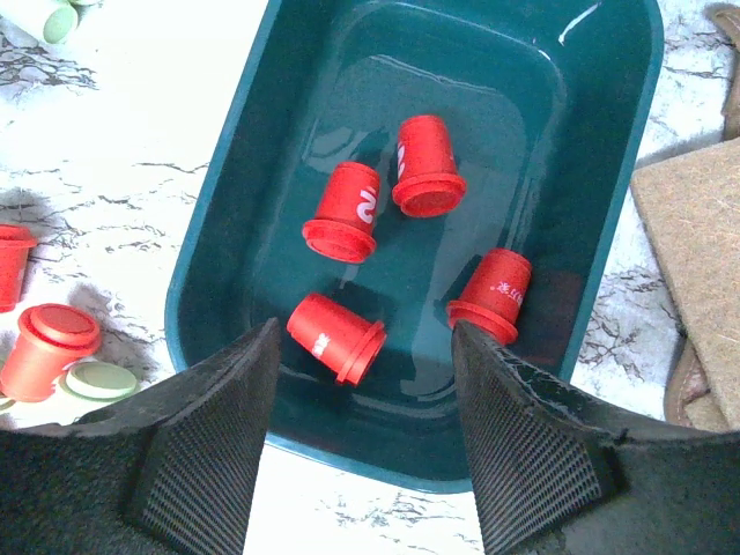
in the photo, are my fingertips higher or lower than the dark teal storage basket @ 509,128 In the photo, the fingertips appear lower than the dark teal storage basket @ 509,128.
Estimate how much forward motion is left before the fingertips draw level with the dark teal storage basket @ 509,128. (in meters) Still 0.142 m.
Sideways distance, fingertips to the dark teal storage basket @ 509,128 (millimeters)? My estimate is 81 mm right.
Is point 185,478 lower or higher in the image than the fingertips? In the image, point 185,478 appears lower than the fingertips.
